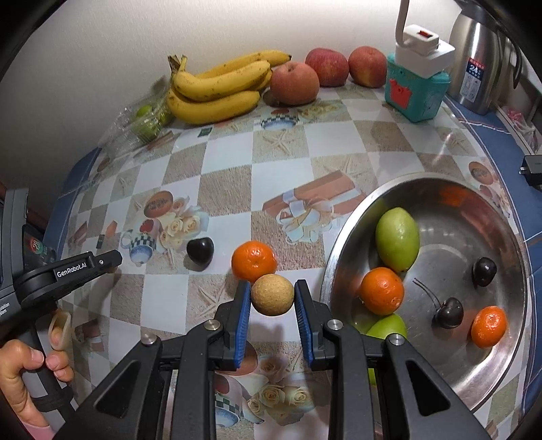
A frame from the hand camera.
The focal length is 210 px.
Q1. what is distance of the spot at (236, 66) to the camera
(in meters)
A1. 0.25 meters.

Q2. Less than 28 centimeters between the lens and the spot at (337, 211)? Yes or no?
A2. Yes.

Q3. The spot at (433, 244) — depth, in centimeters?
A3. 15 centimeters.

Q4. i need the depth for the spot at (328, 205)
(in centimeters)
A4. 19 centimeters.

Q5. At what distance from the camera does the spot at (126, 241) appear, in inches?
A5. 9 inches.

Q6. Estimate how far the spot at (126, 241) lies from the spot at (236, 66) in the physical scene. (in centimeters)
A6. 32 centimeters.

